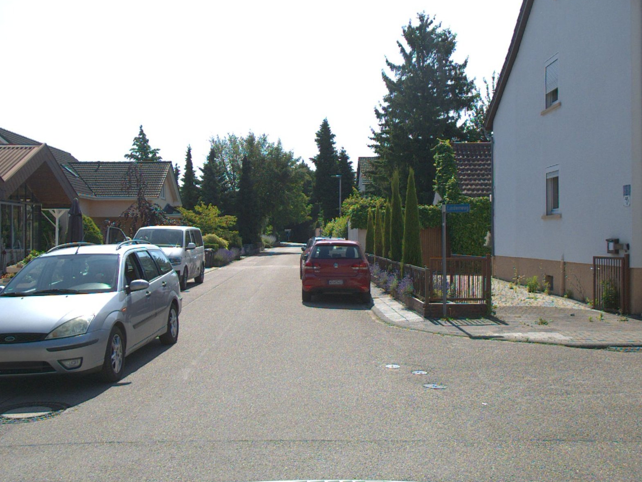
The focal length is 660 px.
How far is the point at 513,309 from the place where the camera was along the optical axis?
14.1 meters

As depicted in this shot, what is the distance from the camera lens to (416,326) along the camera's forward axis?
1207 centimetres

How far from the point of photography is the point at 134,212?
42.7 m

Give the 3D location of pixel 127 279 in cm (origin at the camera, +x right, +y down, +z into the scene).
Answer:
(-270, 51, 917)

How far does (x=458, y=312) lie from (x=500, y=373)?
211 inches

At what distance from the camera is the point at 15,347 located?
7109mm

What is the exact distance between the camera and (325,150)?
6790 centimetres

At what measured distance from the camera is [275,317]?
43.2 ft

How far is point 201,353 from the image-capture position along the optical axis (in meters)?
9.02

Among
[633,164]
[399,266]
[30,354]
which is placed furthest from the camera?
[399,266]

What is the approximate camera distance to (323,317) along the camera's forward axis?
43.1 ft

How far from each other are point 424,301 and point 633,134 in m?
5.18

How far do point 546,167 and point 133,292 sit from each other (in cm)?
1309

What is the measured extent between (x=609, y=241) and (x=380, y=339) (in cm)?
658

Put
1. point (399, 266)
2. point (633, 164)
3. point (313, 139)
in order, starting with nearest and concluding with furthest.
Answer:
point (633, 164) → point (399, 266) → point (313, 139)

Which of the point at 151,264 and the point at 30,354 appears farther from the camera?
the point at 151,264

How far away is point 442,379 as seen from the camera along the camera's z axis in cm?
757

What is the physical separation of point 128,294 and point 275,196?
59346mm

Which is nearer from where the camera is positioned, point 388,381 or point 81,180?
point 388,381

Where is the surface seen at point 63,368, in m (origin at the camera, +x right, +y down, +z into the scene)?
(-2.82, 1.33, 7.17)

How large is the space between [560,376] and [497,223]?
15.4 meters

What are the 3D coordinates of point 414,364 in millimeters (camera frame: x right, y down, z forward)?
(1182, 1474, 8348)

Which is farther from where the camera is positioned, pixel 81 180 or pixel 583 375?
pixel 81 180
